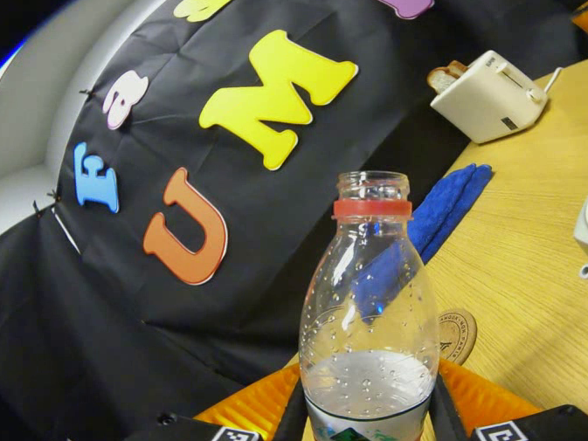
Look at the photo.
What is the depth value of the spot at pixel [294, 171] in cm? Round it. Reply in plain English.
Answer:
Roughly 63 centimeters.
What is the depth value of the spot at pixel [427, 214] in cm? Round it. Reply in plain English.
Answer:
Roughly 47 centimeters.
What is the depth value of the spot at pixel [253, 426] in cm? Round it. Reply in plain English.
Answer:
Roughly 7 centimeters.
